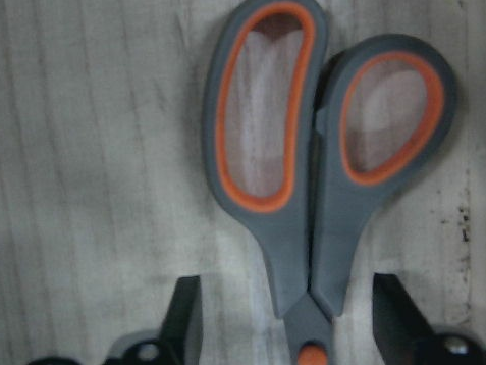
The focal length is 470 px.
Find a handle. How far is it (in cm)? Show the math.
Pixel: (276, 216)
Edge pixels: (203, 145), (306, 154)
Span in the image = √((306 − 203)² + (154 − 145)²) = 103 px
Real span ≈ 3.3 cm
Depth = focal length × real span / span in the image = 470 × 3.3 / 103 = 15.1 cm
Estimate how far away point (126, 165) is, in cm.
15.6
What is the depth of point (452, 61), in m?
0.16
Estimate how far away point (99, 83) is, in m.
0.15
